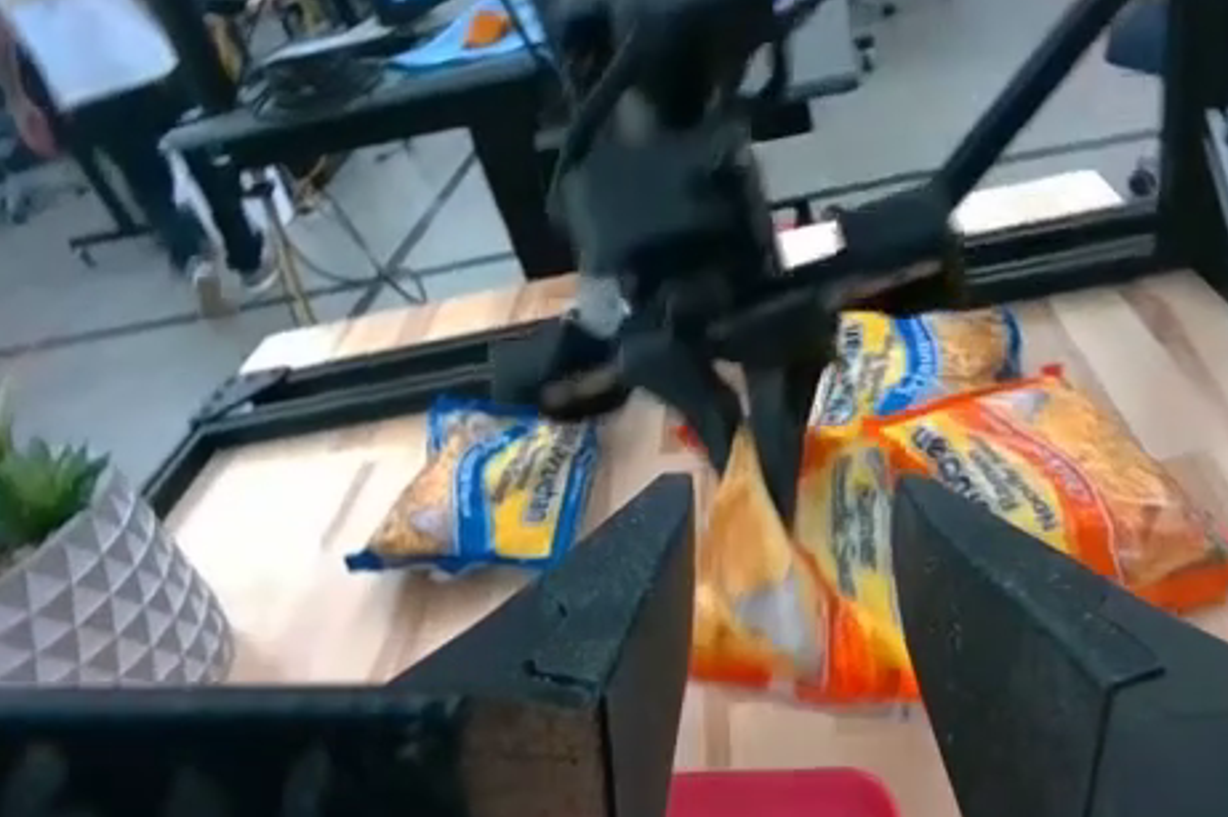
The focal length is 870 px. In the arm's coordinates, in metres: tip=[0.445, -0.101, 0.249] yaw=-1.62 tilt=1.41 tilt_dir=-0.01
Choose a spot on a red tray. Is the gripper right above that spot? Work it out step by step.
Red tray: at (752, 791)
Spot straight below the gripper: below the image
Error right in the image ~ -0.036 m
Error up in the image ~ 0.089 m
Image right, in the arm's axes = (cos(yaw), sin(yaw)) = (cos(-1.62), sin(-1.62)) = (-0.049, -0.999)
Image up, in the arm's axes = (-sin(yaw), cos(yaw)) = (0.999, -0.049)
Move = error right * image right + error up * image up = -0.036 * (-0.049, -0.999) + 0.089 * (0.999, -0.049) = (0.091, 0.032) m
Goal = tip + move = (0.445, -0.101) + (0.091, 0.032) = (0.536, -0.069) m
Length of the move = sqrt(0.091**2 + 0.032**2) = 0.096 m
Lined up (within 0.02 m)? 0.096 >= 0.02, so no
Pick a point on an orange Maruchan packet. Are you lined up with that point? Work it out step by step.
Orange Maruchan packet: at (1018, 443)
Spot straight below the gripper: below the image
Error right in the image ~ 0.095 m
Error up in the image ~ 0.243 m
Image right, in the arm's axes = (cos(yaw), sin(yaw)) = (cos(-1.62), sin(-1.62)) = (-0.049, -0.999)
Image up, in the arm's axes = (-sin(yaw), cos(yaw)) = (0.999, -0.049)
Move = error right * image right + error up * image up = 0.095 * (-0.049, -0.999) + 0.243 * (0.999, -0.049) = (0.238, -0.107) m
Goal = tip + move = (0.445, -0.101) + (0.238, -0.107) = (0.683, -0.208) m
Length of the move = sqrt(0.238**2 + (-0.107)**2) = 0.261 m
Lined up (within 0.02 m)? 0.261 >= 0.02, so no
